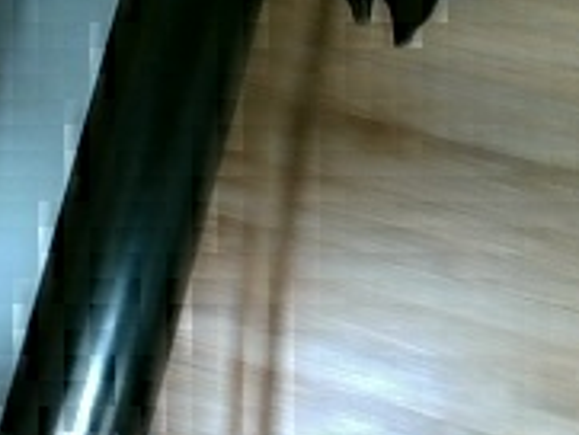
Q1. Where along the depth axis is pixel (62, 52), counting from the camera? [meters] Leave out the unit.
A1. 0.225

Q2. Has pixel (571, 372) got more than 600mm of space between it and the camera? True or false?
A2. false

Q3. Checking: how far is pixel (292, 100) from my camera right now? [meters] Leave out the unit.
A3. 0.226

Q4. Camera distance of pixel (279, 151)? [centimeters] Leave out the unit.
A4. 22.4

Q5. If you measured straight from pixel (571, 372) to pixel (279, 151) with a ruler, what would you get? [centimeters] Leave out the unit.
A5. 7.9

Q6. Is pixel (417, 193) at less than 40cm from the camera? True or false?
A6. true

